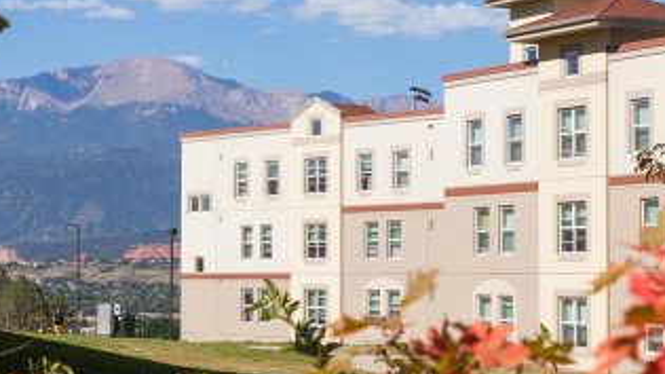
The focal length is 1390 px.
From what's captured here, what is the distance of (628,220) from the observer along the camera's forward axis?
39152 millimetres

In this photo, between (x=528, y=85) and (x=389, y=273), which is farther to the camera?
(x=389, y=273)

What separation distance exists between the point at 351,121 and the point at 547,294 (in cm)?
1388

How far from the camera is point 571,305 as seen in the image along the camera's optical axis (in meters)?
41.9

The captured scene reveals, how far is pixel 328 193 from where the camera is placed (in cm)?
5467

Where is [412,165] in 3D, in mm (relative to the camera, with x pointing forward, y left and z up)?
(50632, -2921, 768)

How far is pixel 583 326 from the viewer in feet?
135

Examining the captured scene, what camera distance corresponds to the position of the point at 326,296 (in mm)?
54524

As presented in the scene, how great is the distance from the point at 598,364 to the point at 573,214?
3941 cm

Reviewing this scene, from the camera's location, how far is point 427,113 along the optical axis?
49.8 metres

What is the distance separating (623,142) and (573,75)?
2918 millimetres

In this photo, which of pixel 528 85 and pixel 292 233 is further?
pixel 292 233

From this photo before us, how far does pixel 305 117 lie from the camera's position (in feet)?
183

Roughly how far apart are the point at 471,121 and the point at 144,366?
21.1 m

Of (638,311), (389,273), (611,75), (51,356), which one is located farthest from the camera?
(389,273)

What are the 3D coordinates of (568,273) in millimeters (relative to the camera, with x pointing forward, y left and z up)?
(41576, -7093, -2600)

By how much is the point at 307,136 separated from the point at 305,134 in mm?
178

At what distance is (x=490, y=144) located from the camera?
145ft

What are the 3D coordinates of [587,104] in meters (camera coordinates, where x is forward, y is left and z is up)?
(40.24, -7.44, 2.40)

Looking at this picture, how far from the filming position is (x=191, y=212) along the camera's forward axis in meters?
61.7

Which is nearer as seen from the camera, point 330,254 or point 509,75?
point 509,75

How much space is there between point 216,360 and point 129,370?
16.1 m

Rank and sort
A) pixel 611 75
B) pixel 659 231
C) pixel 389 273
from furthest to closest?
pixel 389 273 → pixel 611 75 → pixel 659 231
